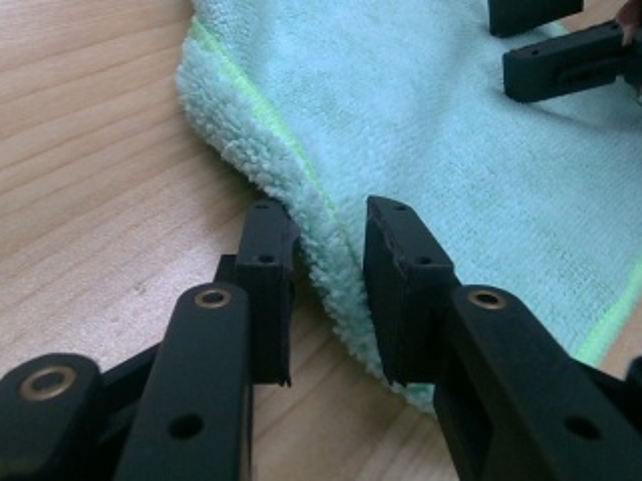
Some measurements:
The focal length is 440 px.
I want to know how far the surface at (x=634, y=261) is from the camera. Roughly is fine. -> The distance between the lens and the surface at (x=634, y=261) is 7 inches.
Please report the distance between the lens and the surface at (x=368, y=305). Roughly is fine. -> From the lens, the surface at (x=368, y=305) is about 4 inches away.
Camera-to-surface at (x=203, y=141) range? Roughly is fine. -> The range from the camera to the surface at (x=203, y=141) is 5 inches.
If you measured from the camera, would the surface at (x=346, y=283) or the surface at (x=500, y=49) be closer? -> Between the surface at (x=346, y=283) and the surface at (x=500, y=49), the one more in the foreground is the surface at (x=346, y=283).
